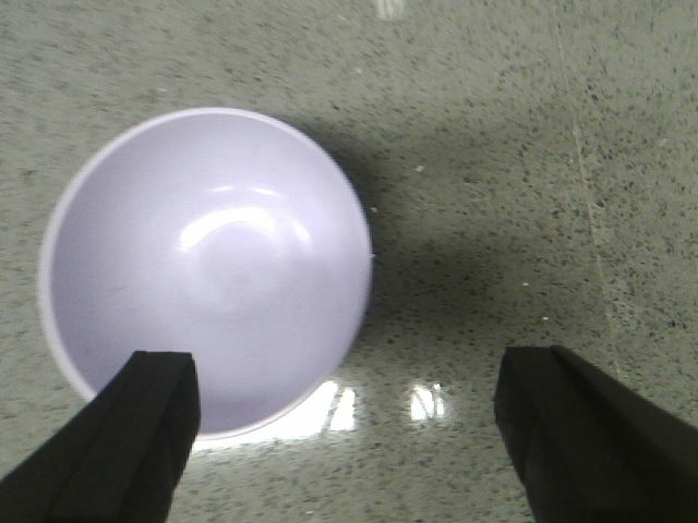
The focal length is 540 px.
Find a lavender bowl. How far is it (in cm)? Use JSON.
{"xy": [208, 267], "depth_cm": 26.0}
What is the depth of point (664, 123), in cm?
27.2
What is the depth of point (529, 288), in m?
0.27
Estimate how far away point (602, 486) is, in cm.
7.3
